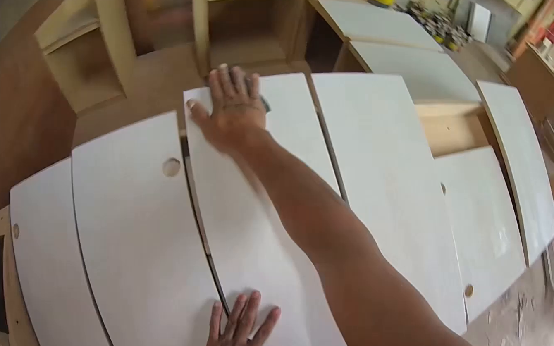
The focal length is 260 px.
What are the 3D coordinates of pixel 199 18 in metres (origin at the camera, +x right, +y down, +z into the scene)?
(-0.515, -0.949, 1.308)

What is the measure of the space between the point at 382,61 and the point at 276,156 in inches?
34.88

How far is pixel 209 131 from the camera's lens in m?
0.409

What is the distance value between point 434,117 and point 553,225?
744 millimetres

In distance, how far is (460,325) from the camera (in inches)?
15.68

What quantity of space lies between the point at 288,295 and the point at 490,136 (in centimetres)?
79.6

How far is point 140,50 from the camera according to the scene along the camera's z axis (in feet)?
6.267

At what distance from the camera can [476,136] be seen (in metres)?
0.805

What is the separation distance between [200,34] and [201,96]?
1229 millimetres

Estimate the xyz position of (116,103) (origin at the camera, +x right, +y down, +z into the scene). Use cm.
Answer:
(-133.5, -59.0, 172.6)

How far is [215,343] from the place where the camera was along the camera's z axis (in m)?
0.322

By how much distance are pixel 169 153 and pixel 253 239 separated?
20.7 centimetres

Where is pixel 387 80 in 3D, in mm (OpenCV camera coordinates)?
(249, -225, 529)

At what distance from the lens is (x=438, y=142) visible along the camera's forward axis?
24.38 inches

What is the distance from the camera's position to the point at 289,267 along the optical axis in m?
0.393

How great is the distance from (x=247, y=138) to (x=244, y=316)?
273 mm

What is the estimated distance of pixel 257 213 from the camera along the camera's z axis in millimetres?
407

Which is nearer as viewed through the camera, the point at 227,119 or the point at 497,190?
the point at 227,119

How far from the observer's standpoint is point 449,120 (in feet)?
2.006
